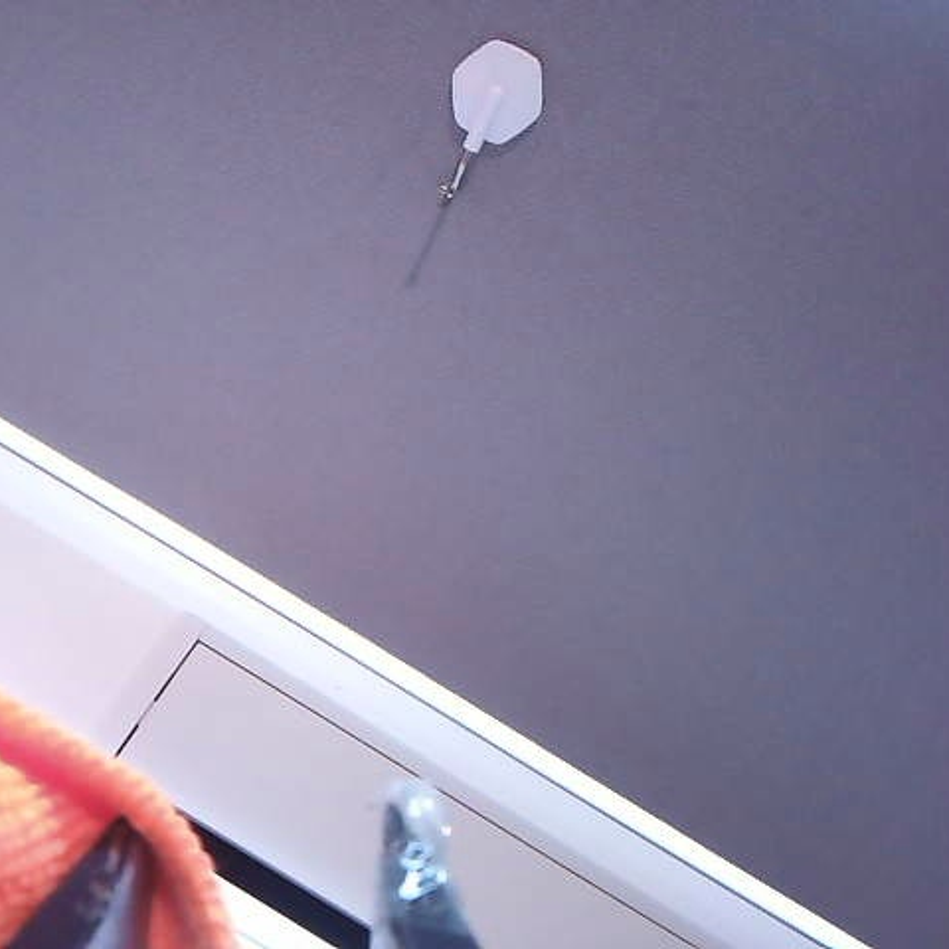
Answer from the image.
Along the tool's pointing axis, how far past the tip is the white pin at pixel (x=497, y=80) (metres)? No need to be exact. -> 0.26 m.
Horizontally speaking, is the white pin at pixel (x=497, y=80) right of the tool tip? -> Yep.
